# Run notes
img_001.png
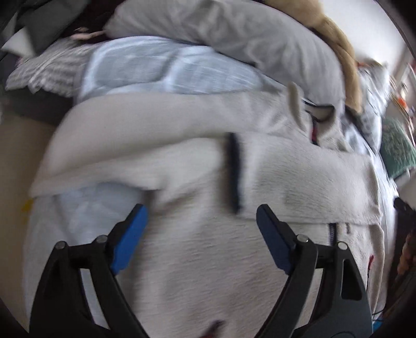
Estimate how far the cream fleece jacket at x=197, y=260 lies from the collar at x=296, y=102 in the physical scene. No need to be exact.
They're about 35 cm apart.
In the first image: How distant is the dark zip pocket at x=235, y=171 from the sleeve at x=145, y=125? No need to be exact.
I'd say 15 cm.
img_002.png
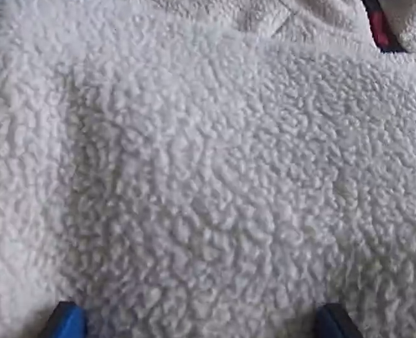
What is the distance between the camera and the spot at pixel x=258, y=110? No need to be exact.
The depth is 15 cm.
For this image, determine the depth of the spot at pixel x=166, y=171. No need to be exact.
It's about 12 cm away.
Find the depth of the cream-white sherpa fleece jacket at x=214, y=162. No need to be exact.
Looks like 13 cm.
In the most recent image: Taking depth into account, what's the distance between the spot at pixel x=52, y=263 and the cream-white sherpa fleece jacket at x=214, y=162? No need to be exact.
Roughly 6 cm in a straight line.
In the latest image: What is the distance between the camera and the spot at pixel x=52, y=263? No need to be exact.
About 11 cm from the camera.
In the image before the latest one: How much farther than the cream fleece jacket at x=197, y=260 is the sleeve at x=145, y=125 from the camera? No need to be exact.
8 cm farther.
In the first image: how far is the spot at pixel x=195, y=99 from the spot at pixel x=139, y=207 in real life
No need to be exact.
roughly 24 cm
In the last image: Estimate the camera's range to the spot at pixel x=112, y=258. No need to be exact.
About 11 cm from the camera.
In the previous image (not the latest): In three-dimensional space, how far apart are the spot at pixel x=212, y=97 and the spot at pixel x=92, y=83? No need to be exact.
Just about 30 cm.
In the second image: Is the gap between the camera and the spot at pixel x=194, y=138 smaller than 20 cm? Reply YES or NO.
YES
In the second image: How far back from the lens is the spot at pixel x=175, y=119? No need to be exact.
14 cm, roughly.
